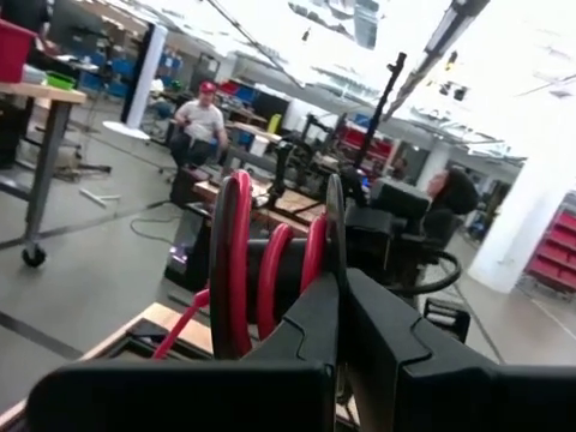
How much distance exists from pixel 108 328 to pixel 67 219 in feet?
4.538

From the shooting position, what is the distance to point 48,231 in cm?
273.3

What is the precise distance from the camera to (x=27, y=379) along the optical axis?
1545mm

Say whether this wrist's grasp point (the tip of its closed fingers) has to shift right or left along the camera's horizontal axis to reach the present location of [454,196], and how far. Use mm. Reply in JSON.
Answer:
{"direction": "right", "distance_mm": 1018}

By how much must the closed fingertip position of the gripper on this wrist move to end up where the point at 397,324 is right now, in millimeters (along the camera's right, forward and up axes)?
(6, -39, 0)

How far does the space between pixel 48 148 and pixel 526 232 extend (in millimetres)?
5117

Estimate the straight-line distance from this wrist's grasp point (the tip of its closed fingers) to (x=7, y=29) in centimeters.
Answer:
178.5

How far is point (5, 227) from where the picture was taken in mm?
2574

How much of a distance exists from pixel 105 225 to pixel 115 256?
51.3 centimetres

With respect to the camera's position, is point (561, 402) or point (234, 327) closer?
point (561, 402)

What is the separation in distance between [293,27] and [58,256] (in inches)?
172.51

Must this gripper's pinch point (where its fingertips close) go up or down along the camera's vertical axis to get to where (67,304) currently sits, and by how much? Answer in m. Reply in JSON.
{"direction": "down", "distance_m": 0.450}

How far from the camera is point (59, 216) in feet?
9.855

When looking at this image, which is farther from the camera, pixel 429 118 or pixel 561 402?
pixel 429 118

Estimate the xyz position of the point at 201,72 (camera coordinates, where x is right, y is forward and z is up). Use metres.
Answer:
(-1.252, 5.658, 2.072)

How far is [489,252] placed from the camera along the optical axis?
16.813ft

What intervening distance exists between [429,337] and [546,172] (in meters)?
5.642

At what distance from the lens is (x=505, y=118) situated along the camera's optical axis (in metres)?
4.992

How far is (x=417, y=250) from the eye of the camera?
36.6 cm

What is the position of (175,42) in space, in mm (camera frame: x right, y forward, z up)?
(-1619, 5668, 2510)

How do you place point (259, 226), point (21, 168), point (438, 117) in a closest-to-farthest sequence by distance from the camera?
point (259, 226)
point (21, 168)
point (438, 117)

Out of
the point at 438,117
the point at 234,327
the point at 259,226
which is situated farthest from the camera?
the point at 438,117

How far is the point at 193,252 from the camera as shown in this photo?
2.689 metres

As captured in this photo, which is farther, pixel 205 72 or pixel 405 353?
pixel 205 72

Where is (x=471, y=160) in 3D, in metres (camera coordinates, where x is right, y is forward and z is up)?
(2.521, 5.256, 0.768)

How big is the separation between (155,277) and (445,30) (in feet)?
9.571

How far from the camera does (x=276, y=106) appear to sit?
5.492 metres
